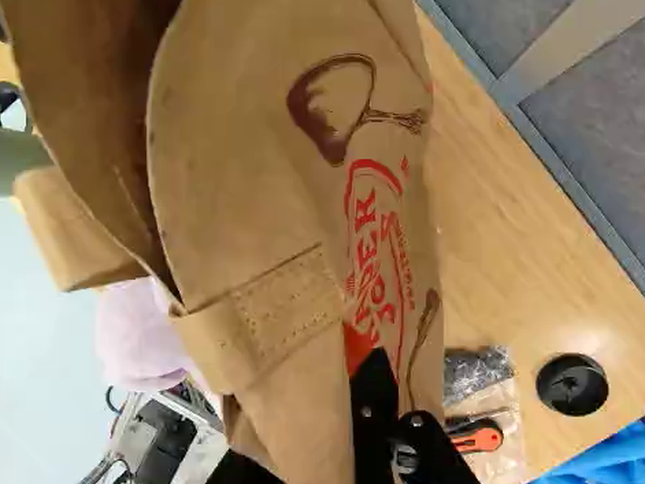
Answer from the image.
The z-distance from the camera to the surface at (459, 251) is 0.427 meters.
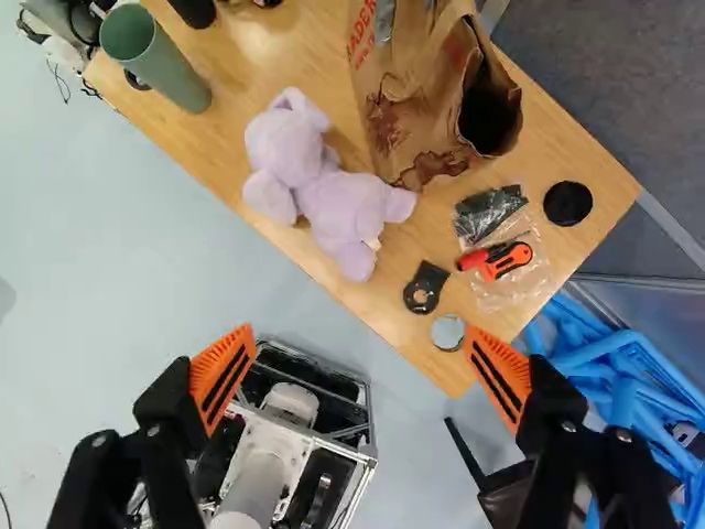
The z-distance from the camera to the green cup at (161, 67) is 0.393 meters.
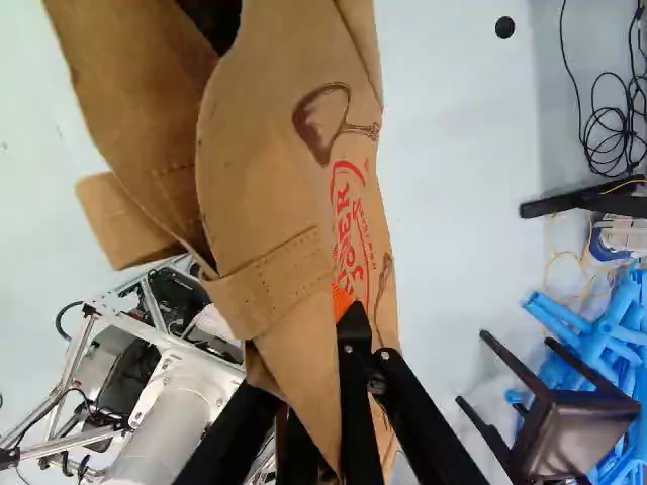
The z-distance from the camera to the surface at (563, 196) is 1.024 meters.
